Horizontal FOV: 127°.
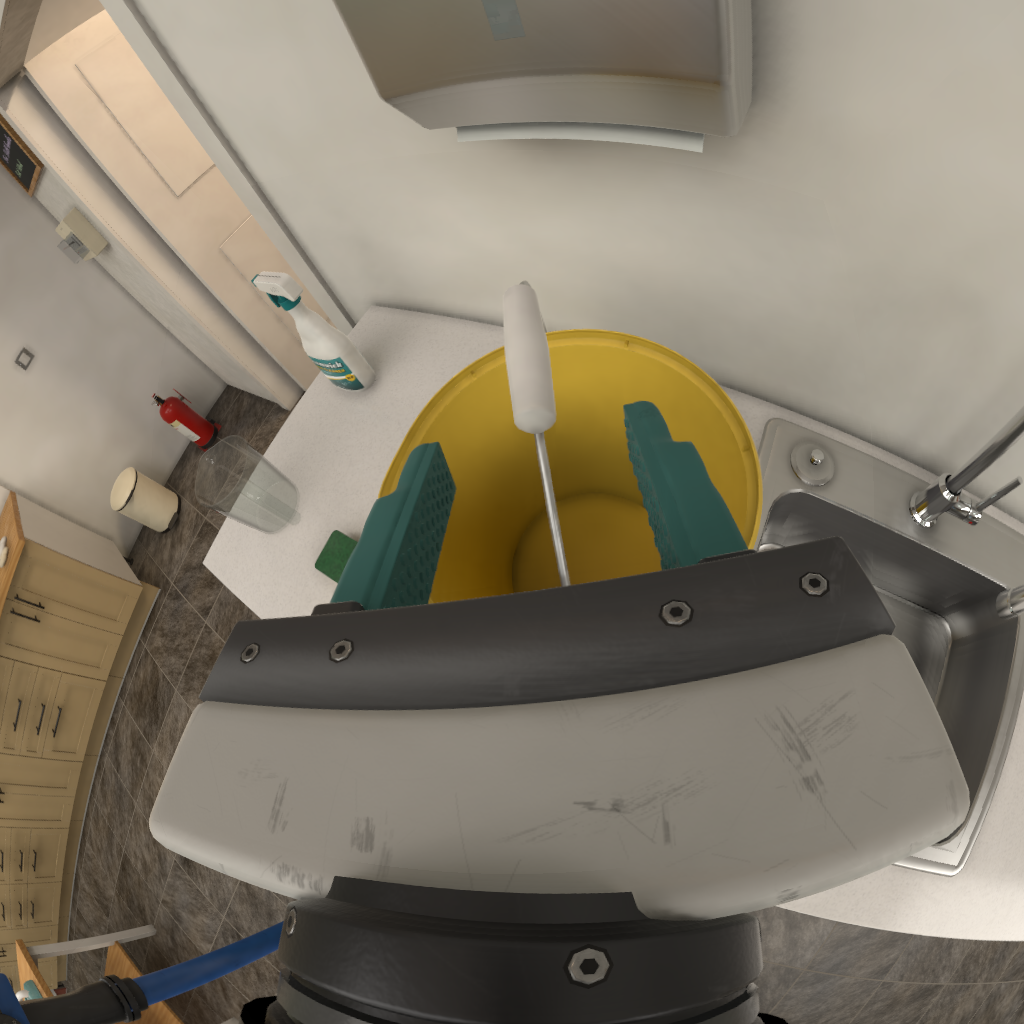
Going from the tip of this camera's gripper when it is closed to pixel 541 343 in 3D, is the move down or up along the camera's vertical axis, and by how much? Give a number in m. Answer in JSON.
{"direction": "up", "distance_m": 0.055}

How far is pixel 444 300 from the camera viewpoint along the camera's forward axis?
2.482 feet

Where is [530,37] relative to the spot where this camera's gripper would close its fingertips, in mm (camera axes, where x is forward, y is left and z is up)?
(34, -4, 286)

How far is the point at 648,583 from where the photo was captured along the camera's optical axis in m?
0.063

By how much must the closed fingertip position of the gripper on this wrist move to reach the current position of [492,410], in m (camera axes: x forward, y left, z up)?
(0.276, 0.026, 0.074)

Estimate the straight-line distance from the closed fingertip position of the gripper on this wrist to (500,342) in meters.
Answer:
0.643

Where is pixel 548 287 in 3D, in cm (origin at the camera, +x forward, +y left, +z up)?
(61.1, -5.3, 32.5)

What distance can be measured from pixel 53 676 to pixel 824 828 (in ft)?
8.944

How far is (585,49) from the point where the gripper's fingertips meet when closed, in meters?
0.273

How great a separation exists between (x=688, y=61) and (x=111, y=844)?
350.9 cm

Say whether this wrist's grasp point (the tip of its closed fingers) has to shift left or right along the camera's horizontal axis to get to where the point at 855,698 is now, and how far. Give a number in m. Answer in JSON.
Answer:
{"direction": "right", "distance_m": 0.031}

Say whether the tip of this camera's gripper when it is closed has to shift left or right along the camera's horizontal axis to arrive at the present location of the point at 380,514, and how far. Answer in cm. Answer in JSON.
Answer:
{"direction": "left", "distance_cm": 4.3}

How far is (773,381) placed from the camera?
54.5 cm

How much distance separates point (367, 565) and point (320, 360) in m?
0.708

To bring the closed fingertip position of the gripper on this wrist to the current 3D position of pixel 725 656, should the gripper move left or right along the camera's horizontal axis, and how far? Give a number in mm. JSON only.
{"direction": "right", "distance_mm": 18}

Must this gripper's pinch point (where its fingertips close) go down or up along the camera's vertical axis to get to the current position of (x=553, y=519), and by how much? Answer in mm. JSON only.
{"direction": "down", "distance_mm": 24}

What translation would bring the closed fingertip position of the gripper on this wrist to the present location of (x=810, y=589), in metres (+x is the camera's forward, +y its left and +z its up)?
(-0.098, -0.033, -0.032)

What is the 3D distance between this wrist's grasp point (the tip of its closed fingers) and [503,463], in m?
0.339

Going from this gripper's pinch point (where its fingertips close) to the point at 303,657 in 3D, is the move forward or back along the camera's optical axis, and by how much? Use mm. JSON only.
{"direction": "back", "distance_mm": 83}

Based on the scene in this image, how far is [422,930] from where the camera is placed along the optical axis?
27 mm
